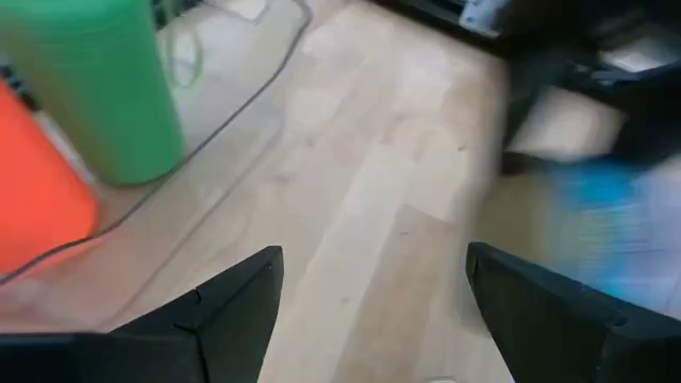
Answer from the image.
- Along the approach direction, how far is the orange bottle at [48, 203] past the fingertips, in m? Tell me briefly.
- Roughly 0.077 m.
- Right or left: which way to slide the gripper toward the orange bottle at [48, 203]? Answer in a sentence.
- I'd say left.
